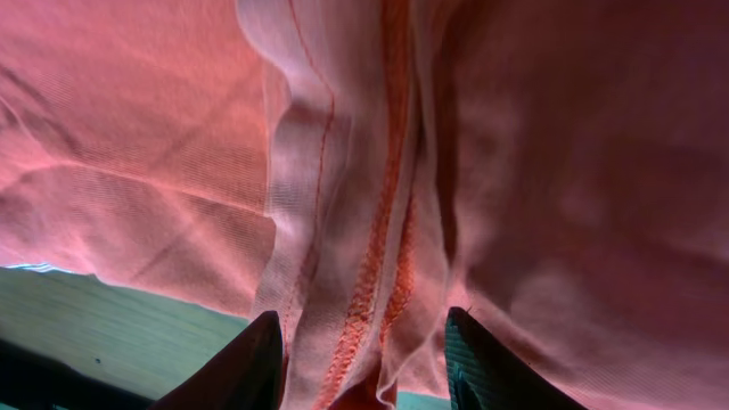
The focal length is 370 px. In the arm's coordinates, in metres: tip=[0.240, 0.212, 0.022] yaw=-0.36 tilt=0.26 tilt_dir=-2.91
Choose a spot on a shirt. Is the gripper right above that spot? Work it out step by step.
Shirt: at (547, 170)
Where the gripper would land: (367, 314)
Offset right in the image ~ 0.039 m
Offset up in the image ~ 0.040 m
Image right, in the arm's axes = (cos(yaw), sin(yaw)) = (cos(-0.36), sin(-0.36)) = (0.936, -0.352)
Image up, in the arm's axes = (-sin(yaw), cos(yaw)) = (0.352, 0.936)
Move = offset right * image right + offset up * image up = 0.039 * (0.936, -0.352) + 0.040 * (0.352, 0.936) = (0.051, 0.024) m
Goal = tip + move = (0.240, 0.212) + (0.051, 0.024) = (0.291, 0.236) m
Distance to move = sqrt(0.051**2 + 0.024**2) = 0.056 m
Lined up (within 0.02 m)? 0.056 >= 0.02, so no
